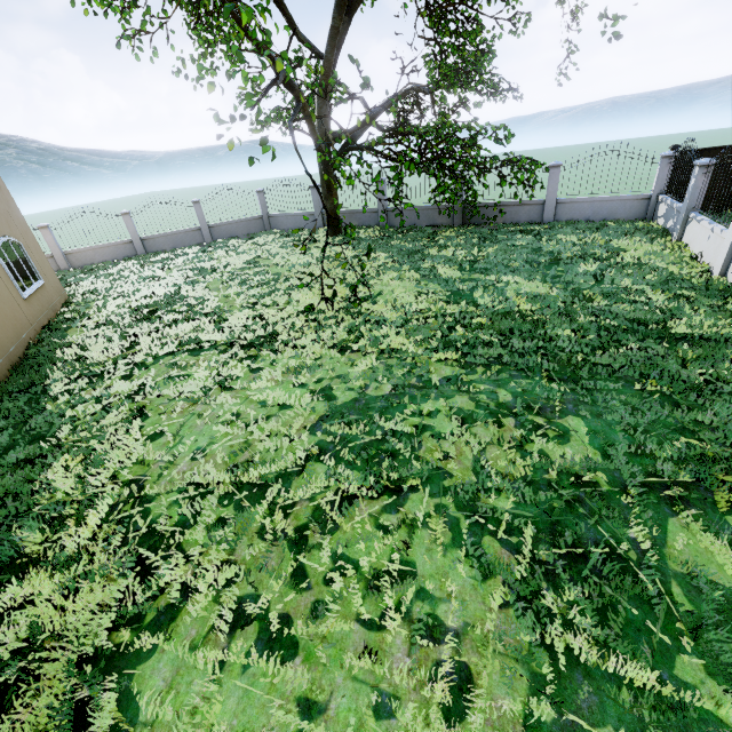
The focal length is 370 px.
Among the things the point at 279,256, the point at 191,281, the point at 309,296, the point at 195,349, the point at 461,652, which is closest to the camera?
the point at 461,652

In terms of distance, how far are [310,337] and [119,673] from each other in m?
6.41

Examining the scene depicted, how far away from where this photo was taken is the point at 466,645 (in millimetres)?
3299

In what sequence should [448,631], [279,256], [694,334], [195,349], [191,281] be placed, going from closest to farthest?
[448,631] < [694,334] < [195,349] < [191,281] < [279,256]

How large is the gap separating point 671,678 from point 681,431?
3246 mm

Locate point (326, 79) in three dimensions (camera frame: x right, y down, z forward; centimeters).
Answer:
(-161, -1172, 1498)

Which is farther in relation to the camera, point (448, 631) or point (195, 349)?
point (195, 349)

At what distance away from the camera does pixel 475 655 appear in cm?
323

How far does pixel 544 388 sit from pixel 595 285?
5.21 metres

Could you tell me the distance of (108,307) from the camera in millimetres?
12234

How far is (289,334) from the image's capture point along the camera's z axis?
894 centimetres

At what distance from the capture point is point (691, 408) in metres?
5.40

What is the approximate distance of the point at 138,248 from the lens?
19.6 metres

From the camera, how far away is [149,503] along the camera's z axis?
5070 millimetres

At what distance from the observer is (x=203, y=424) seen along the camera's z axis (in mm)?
6449

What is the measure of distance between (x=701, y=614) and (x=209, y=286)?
14623mm

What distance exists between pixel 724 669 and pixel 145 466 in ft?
22.7

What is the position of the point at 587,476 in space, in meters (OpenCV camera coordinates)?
(2.78, 1.38, 4.59)

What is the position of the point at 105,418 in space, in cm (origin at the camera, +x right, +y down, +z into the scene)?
(-491, 98, 691)

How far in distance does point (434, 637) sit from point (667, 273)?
10.7m

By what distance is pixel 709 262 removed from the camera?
31.6ft

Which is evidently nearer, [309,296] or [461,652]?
[461,652]

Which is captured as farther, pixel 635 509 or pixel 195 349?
pixel 195 349
